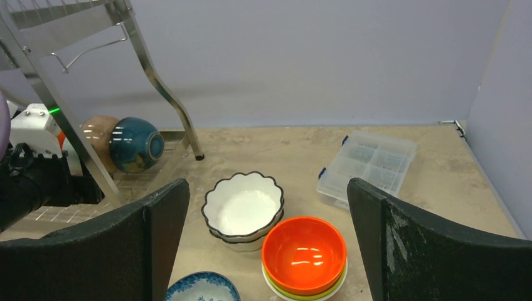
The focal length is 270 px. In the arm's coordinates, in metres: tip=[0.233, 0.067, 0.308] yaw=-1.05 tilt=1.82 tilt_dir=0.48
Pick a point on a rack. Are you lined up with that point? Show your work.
Rack: pixel (43, 24)
Where the gripper would land, going straight down: below the image
Error right in the image ≈ -0.250 m
Error up in the image ≈ 0.225 m
Image right, in the arm's axes = (cos(yaw), sin(yaw)) = (cos(-1.05), sin(-1.05)) = (0.498, -0.867)
Image up, in the arm's axes = (-sin(yaw), cos(yaw)) = (0.867, 0.498)
Move = error right × image right + error up × image up = -0.250 × (0.498, -0.867) + 0.225 × (0.867, 0.498) = (0.071, 0.329) m
Target = tip + move = (0.233, 0.067) + (0.071, 0.329) = (0.304, 0.396) m
Length of the move = √(0.071² + 0.329²) = 0.337 m
Lined up (within 0.02 m)? 0.337 ≥ 0.02, so no
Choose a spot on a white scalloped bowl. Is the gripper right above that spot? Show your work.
White scalloped bowl: pixel (244, 200)
Where the gripper would land, going straight down: below the image
Error right in the image ≈ -0.087 m
Error up in the image ≈ 0.247 m
Image right, in the arm's axes = (cos(yaw), sin(yaw)) = (cos(-1.05), sin(-1.05)) = (0.498, -0.867)
Image up, in the arm's axes = (-sin(yaw), cos(yaw)) = (0.867, 0.498)
Move = error right × image right + error up × image up = -0.087 × (0.498, -0.867) + 0.247 × (0.867, 0.498) = (0.171, 0.198) m
Target = tip + move = (0.233, 0.067) + (0.171, 0.198) = (0.404, 0.265) m
Length of the move = √(0.171² + 0.198²) = 0.262 m
Lined up (within 0.02 m)? 0.262 ≥ 0.02, so no
